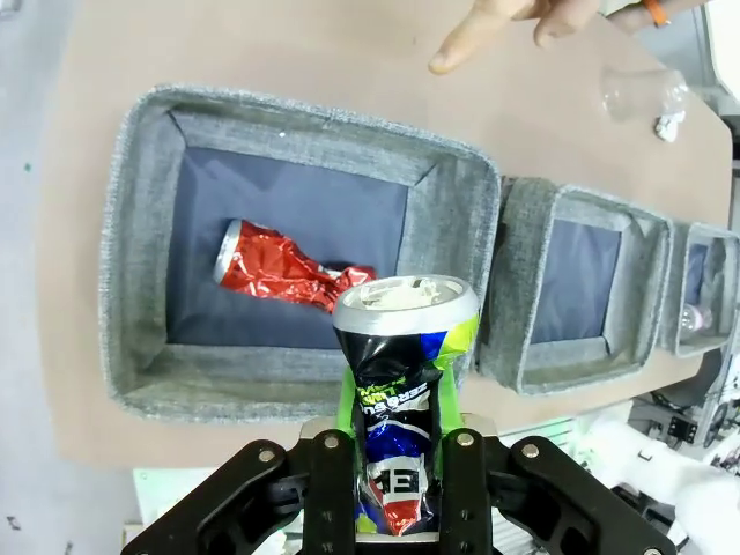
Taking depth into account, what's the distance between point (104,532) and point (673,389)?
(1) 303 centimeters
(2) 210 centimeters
(2) 210 centimeters
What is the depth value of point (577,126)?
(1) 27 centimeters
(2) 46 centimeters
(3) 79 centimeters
(2) 46 centimeters
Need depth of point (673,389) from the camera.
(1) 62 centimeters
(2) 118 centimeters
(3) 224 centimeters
(2) 118 centimeters
